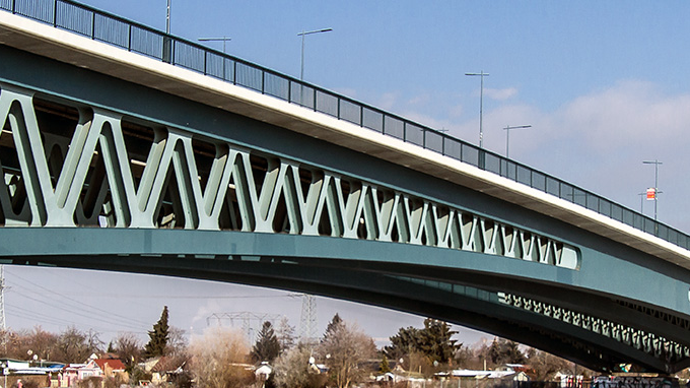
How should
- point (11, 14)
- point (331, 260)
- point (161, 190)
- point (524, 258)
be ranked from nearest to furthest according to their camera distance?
point (11, 14), point (161, 190), point (331, 260), point (524, 258)

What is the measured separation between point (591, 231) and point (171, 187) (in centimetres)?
2477

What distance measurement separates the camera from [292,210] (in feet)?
110

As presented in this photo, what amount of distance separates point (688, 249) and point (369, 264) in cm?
2525

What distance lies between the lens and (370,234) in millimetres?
37071

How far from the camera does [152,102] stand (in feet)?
96.4

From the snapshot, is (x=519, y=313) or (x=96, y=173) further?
(x=519, y=313)

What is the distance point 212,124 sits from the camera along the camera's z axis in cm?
3128

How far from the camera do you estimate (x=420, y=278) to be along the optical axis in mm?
50271

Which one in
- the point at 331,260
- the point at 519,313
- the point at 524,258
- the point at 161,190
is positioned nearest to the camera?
the point at 161,190

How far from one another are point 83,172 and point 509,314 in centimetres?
3893

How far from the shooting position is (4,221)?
85.5 ft

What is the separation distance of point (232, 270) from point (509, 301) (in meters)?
22.4

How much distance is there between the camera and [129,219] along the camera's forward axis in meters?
28.5

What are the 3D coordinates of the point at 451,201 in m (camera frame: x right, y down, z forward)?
(3.78, 0.27, 41.18)

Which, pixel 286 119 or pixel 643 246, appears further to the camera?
pixel 643 246

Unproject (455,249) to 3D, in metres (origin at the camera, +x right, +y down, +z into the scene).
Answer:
(3.84, 1.93, 40.24)

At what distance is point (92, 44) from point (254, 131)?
722cm

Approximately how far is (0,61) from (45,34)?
1177 millimetres

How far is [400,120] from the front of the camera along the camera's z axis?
37848 mm

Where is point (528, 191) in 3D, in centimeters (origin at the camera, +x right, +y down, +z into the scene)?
(695, -10, 4374)

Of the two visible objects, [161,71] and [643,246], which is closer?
[161,71]

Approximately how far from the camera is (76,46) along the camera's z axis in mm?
25973
